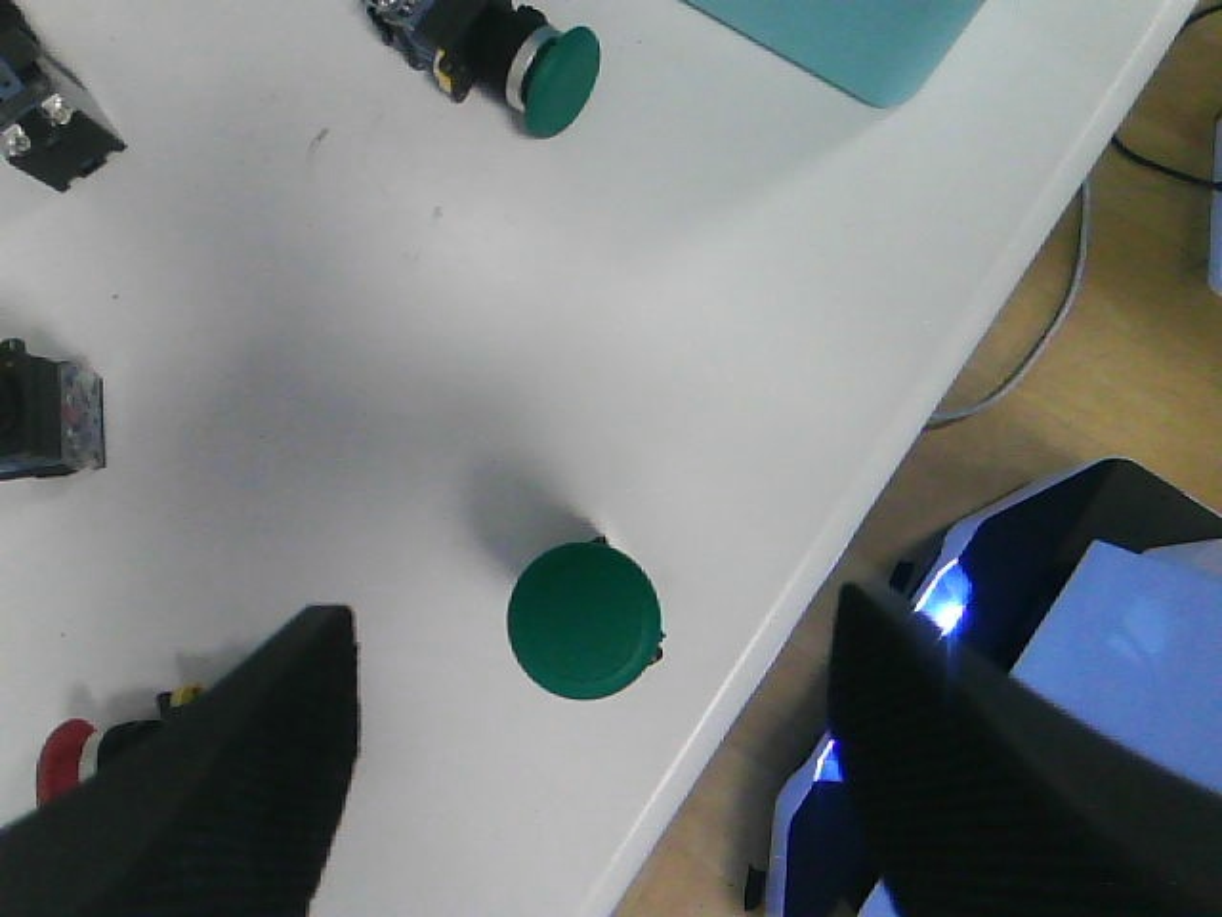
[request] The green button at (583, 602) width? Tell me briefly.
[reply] Best guess: 3.7 centimeters.
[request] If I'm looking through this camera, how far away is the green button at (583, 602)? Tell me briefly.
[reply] Somewhere near 23.0 centimeters.
